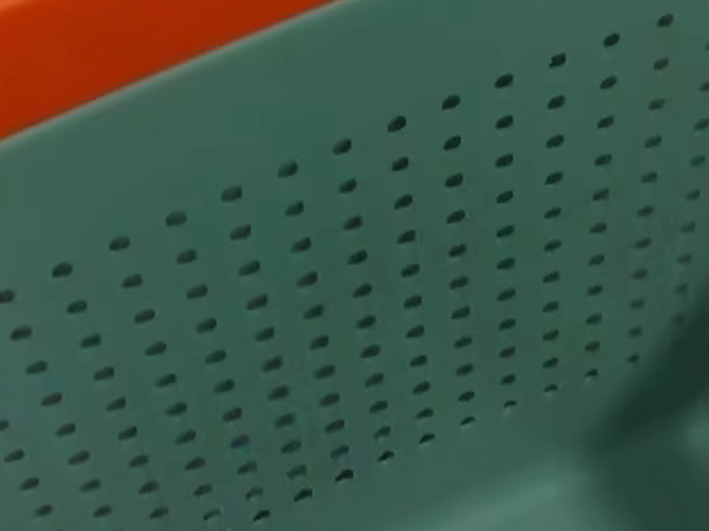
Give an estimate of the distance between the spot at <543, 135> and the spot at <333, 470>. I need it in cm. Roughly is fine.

9 cm

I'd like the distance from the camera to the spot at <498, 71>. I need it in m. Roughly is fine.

0.23 m

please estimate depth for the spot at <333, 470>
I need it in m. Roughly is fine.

0.30 m

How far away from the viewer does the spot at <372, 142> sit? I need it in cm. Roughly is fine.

23 cm

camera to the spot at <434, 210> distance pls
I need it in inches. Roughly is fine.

10 in

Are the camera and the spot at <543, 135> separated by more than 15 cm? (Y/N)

Y

